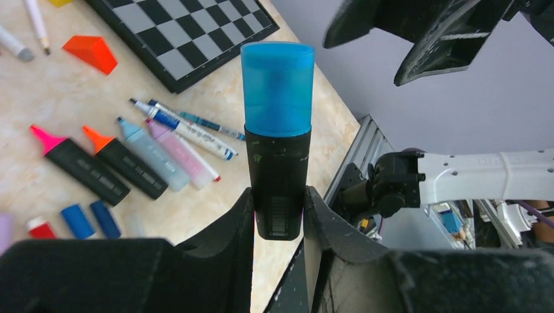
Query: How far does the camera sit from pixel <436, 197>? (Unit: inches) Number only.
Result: 16
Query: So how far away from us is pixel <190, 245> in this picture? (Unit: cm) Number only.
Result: 8
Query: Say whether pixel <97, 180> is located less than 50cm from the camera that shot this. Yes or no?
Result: Yes
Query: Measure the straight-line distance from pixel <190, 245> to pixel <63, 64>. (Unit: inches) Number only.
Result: 13
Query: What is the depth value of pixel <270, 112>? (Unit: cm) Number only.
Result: 10
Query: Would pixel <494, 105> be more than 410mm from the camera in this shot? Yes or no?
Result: Yes
